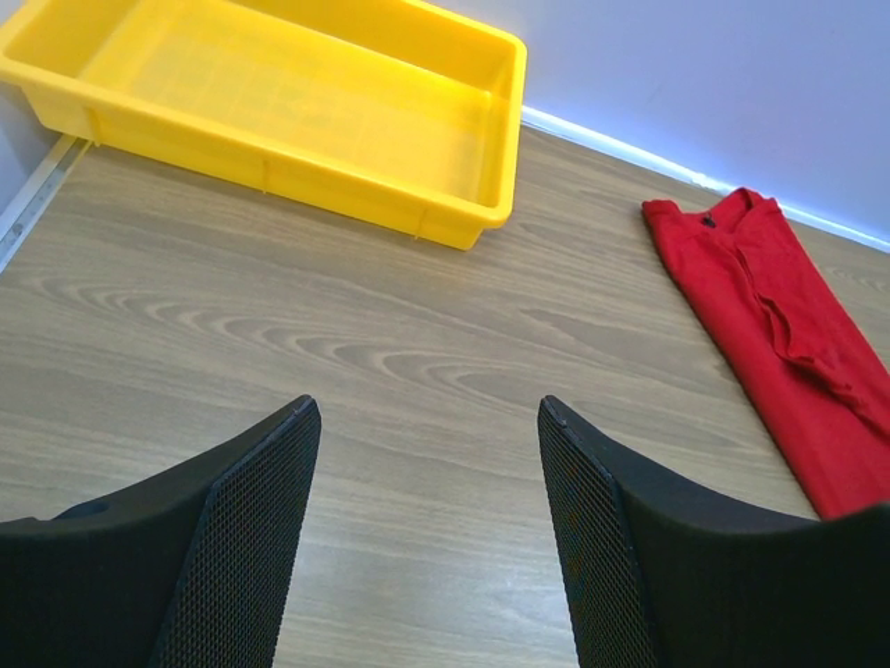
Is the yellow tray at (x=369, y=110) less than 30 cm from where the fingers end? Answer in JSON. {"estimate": false}
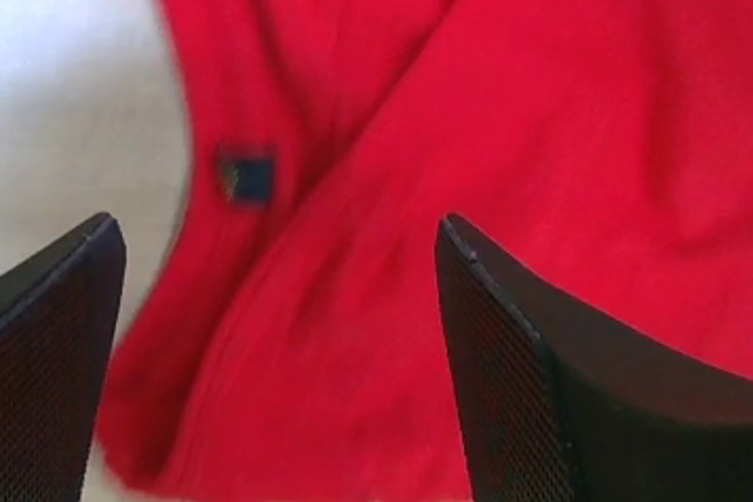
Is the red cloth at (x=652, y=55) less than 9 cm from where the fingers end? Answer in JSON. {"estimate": false}
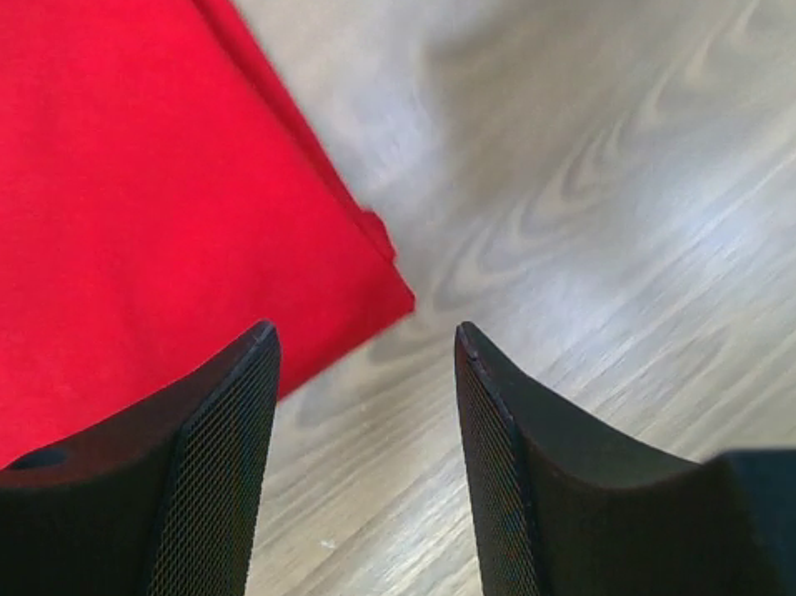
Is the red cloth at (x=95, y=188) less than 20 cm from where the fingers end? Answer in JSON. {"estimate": true}
